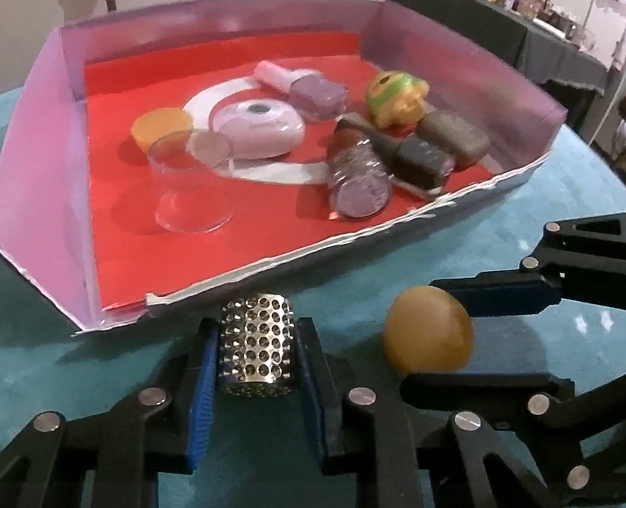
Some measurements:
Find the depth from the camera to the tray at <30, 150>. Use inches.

4.1

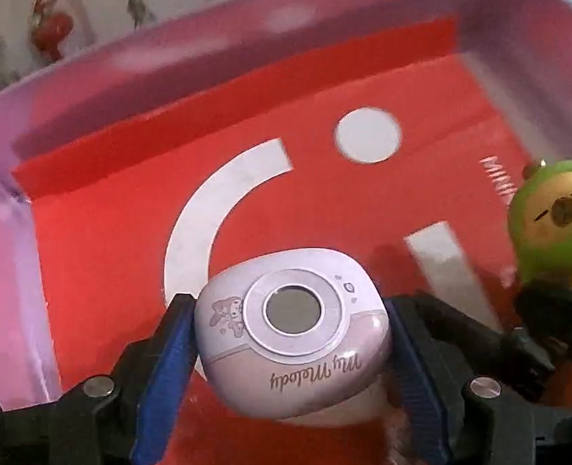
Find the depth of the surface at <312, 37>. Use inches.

7.7

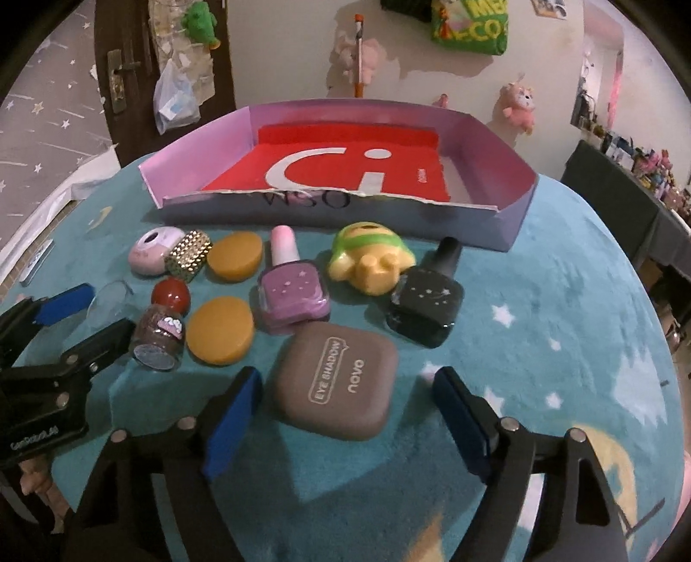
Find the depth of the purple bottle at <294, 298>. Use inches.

5.0

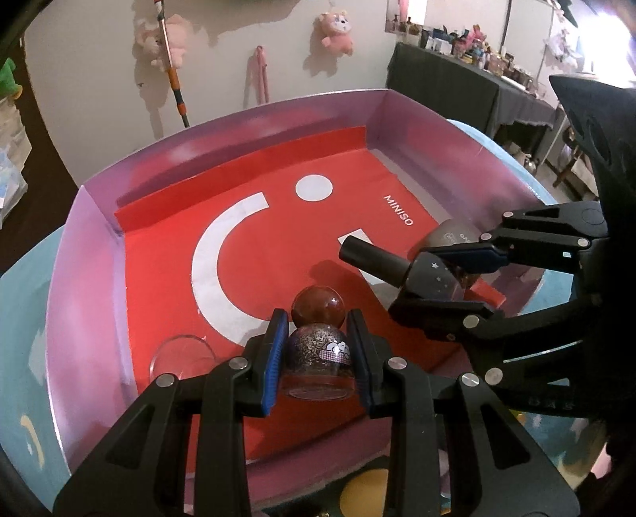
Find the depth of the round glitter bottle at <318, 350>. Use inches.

3.5

